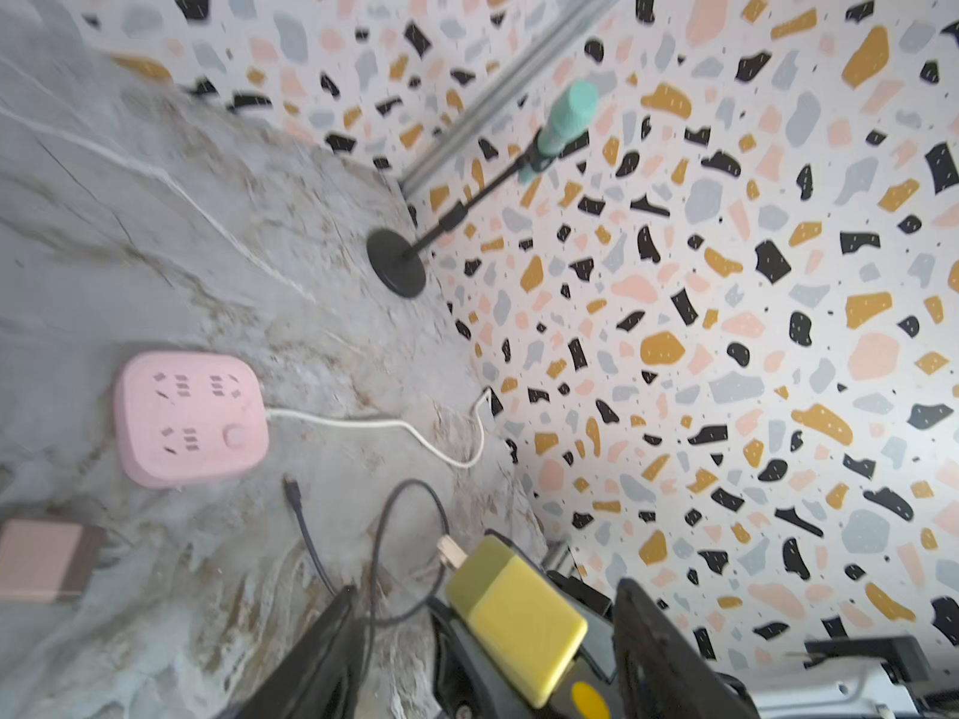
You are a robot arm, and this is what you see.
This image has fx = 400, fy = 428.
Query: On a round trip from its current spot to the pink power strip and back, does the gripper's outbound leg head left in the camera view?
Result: yes
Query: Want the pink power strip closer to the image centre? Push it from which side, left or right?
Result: left
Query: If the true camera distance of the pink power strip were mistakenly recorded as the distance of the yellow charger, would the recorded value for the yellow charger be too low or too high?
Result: too high
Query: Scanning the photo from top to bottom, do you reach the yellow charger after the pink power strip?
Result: yes
